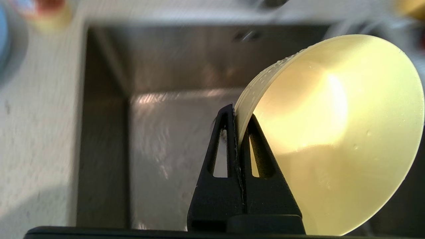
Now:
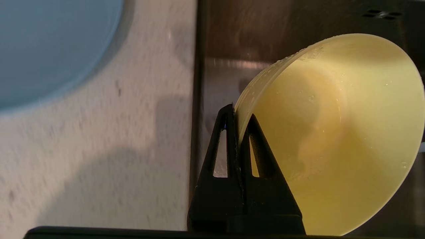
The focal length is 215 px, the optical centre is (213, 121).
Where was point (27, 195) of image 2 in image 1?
out of view
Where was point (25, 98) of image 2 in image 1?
out of view
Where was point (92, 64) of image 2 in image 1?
out of view
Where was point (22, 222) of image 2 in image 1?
out of view
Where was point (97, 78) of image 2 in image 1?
out of view
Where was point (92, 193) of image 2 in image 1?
out of view
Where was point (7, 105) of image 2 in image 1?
out of view
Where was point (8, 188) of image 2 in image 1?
out of view
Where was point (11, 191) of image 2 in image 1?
out of view
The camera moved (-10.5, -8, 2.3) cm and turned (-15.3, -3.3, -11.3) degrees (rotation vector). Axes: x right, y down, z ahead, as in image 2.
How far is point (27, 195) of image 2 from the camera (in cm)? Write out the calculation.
Same point in image 1: out of view, so can't triangulate
Estimated depth ≈ 17.6 cm
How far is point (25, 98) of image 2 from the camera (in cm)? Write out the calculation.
Same point in image 1: out of view, so can't triangulate
Estimated depth ≈ 17.4 cm
